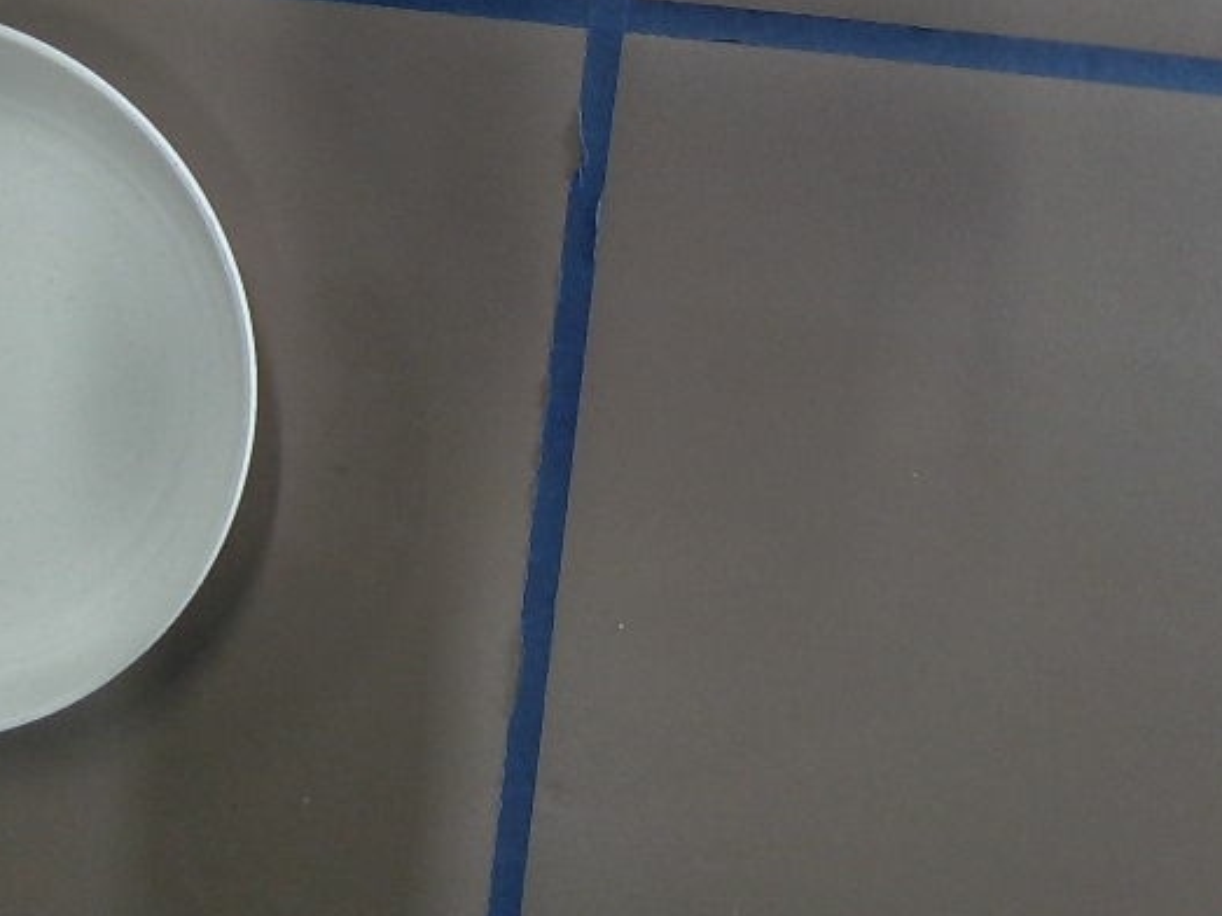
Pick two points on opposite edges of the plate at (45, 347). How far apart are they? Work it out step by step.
Real size ~ 19.1 cm
Edge pixels: (43, 43), (43, 716)
Size in pixels = 716 - 43 = 673 px
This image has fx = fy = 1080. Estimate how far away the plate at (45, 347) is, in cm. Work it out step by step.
Distance = focal length * real size / size in pixels = 1080 * 19.1 / 673 = 30.7 cm
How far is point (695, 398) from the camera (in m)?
0.32
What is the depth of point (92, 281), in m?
0.32
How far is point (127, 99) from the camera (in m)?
0.32
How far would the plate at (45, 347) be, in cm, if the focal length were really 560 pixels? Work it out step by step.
Distance = focal length * real size / size in pixels = 560 * 19.1 / 673 = 15.9 cm
